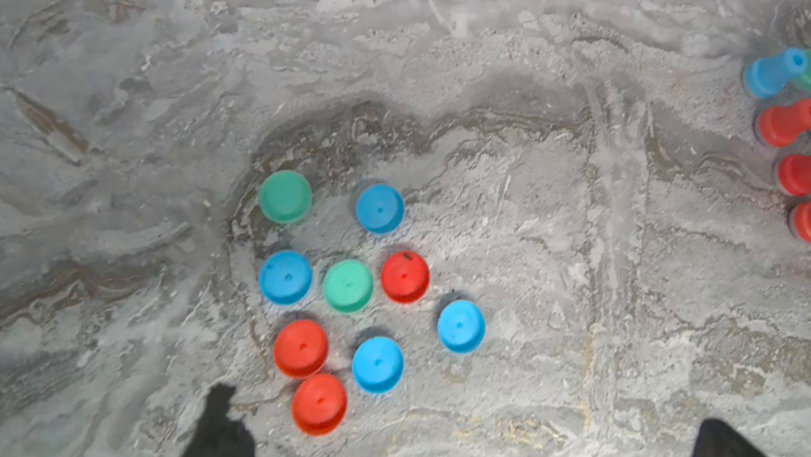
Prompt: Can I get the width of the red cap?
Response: 27 mm

